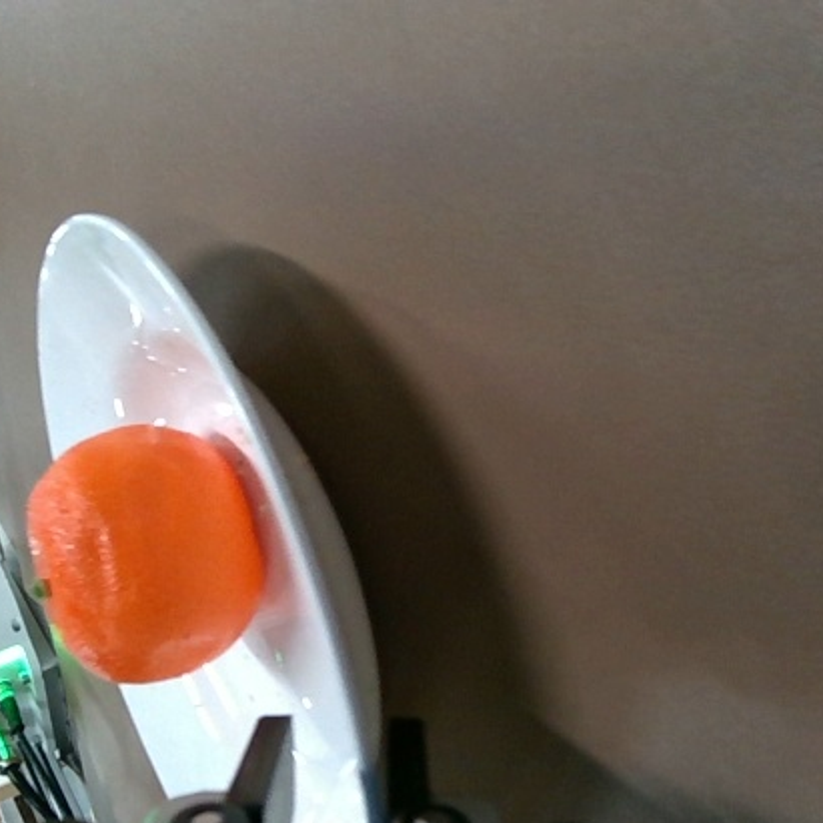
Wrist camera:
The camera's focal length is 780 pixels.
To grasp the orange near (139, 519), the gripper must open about 5 cm.
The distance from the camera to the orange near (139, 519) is 18 cm.
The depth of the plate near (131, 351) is 22 cm.
